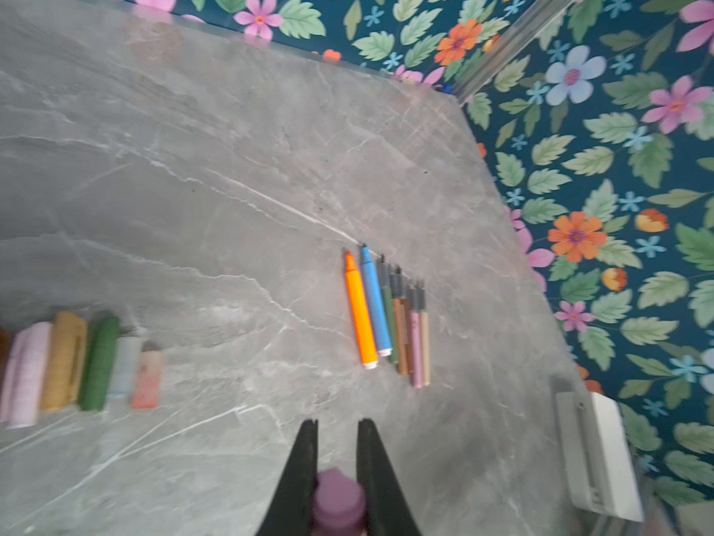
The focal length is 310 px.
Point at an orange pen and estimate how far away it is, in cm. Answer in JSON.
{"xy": [354, 281], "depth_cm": 34.5}
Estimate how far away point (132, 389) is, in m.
0.214
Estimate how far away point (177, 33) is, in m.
0.348
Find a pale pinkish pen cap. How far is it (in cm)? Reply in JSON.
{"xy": [338, 502], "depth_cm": 6.4}
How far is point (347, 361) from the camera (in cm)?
32.1
